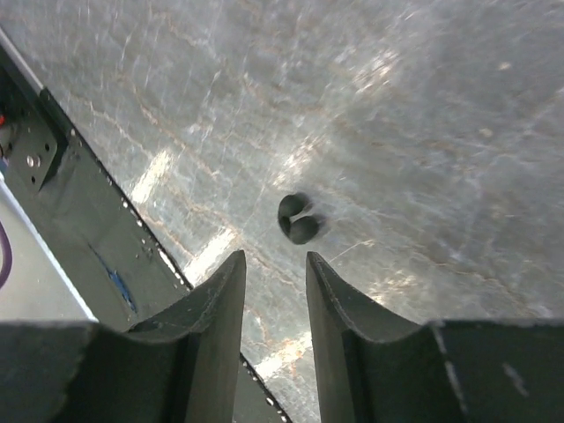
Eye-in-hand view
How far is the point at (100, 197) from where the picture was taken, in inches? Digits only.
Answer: 10.7
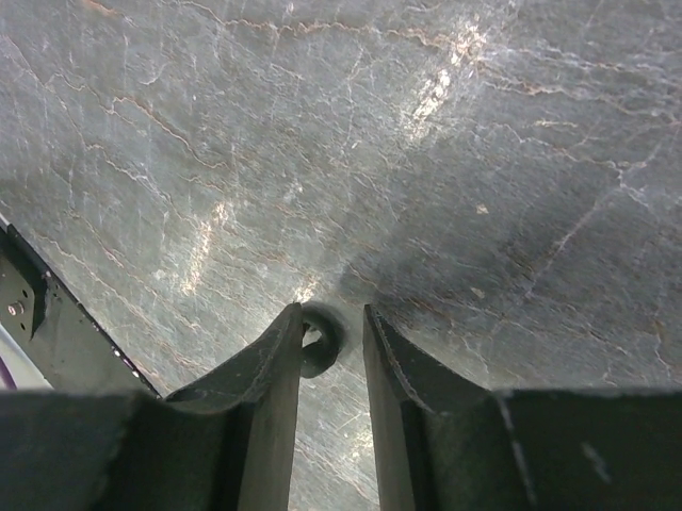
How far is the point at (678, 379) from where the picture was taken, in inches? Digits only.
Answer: 4.3
